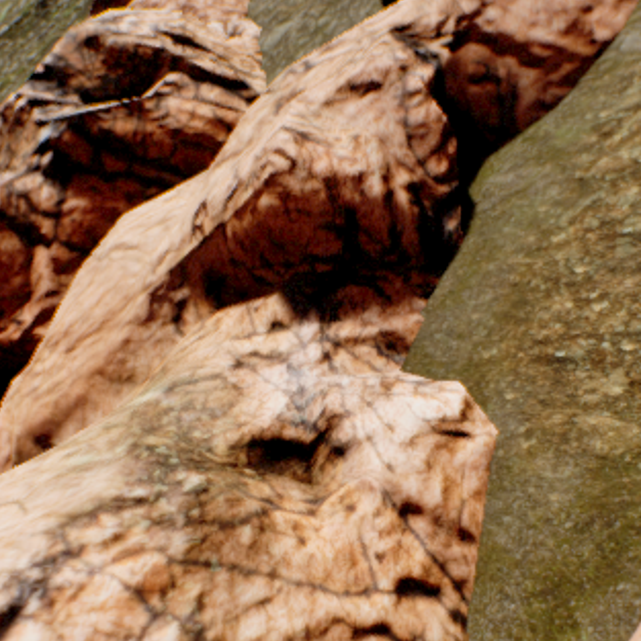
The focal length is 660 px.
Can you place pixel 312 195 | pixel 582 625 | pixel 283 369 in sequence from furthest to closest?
pixel 312 195 → pixel 283 369 → pixel 582 625

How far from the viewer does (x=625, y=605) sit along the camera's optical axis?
28.8 feet

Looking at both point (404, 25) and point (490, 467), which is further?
point (404, 25)

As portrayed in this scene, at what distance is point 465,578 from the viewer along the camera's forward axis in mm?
10121

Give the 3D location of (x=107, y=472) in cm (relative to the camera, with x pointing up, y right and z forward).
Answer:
(-235, -323, 988)

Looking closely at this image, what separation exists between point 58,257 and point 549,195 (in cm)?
1590

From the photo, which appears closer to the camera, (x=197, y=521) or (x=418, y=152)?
(x=197, y=521)

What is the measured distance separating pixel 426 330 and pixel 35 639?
9.21 metres

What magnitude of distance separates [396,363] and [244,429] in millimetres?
3578

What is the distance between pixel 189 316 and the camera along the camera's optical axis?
53.7 ft

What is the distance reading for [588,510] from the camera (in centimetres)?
987

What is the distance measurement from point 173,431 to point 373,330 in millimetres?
4770

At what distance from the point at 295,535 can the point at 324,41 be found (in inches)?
879

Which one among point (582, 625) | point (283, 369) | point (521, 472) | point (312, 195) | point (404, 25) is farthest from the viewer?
point (404, 25)

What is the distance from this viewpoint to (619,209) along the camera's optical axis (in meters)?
13.3

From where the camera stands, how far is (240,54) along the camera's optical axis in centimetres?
2975

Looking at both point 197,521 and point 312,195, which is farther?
point 312,195

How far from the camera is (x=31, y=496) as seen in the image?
988 cm

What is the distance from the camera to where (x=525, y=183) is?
1530 cm

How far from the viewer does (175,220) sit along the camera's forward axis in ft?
64.9

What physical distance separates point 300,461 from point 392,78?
9474 mm

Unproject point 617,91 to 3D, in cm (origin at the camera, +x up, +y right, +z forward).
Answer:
(521, 693, 1585)

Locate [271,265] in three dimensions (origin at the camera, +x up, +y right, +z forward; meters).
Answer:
(1.17, -1.10, 15.42)
